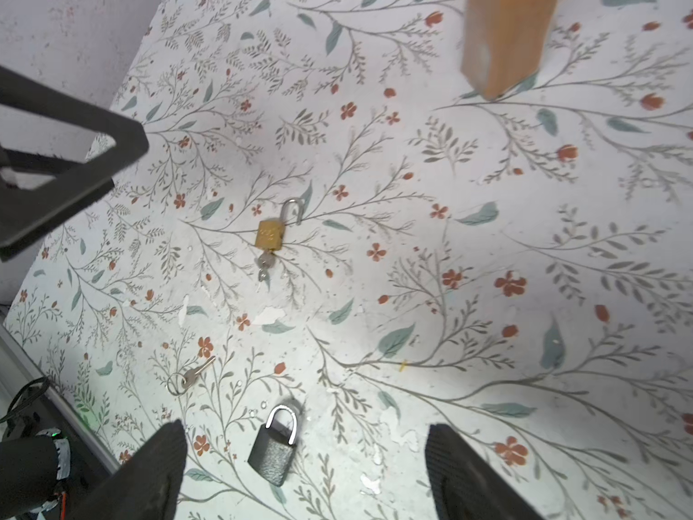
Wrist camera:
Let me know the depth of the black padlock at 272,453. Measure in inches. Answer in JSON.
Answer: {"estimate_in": 9.0}
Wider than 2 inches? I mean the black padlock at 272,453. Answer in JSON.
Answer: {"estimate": false}
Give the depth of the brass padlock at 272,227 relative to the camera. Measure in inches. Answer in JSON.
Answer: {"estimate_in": 11.0}
